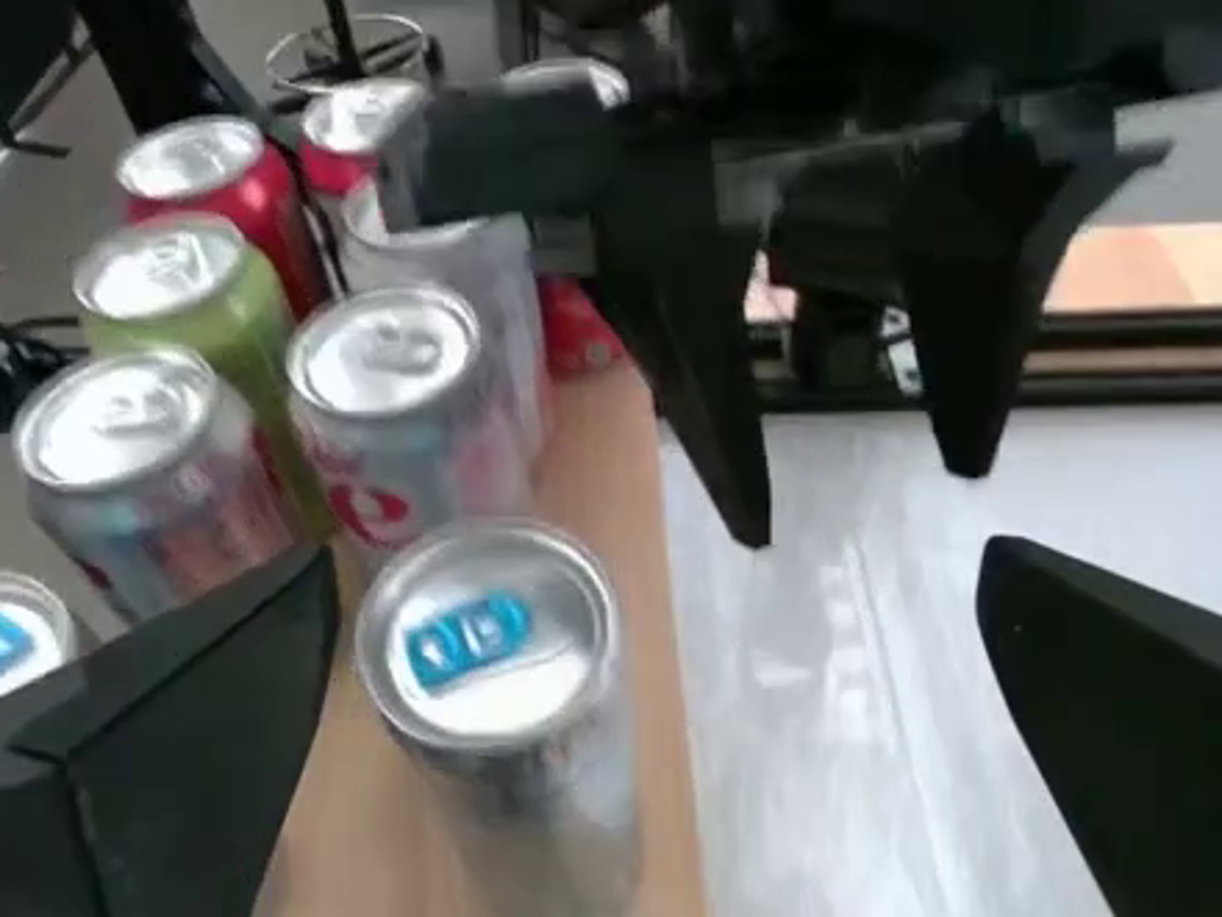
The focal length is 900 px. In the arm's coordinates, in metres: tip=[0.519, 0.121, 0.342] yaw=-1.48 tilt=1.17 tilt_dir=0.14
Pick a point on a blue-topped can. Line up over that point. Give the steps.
Blue-topped can: pixel (495, 640)
Going straight down, the gripper lands: below the picture
Gap right in the picture ~ -0.034 m
Gap up in the picture ~ 0.036 m
Picture right, in the arm's axes = (cos(yaw), sin(yaw)) = (cos(-1.48), sin(-1.48)) = (0.091, -0.996)
Picture up, in the arm's axes = (-sin(yaw), cos(yaw)) = (0.996, 0.091)
Move = gap right * picture right + gap up * picture up = -0.034 * (0.091, -0.996) + 0.036 * (0.996, 0.091) = (0.033, 0.037) m
New position = tip + move = (0.519, 0.121) + (0.033, 0.037) = (0.552, 0.158) m
Distance to move = sqrt(0.033**2 + 0.037**2) = 0.050 m
Lined up before the move (within 0.02 m)? 0.050 >= 0.02, so no
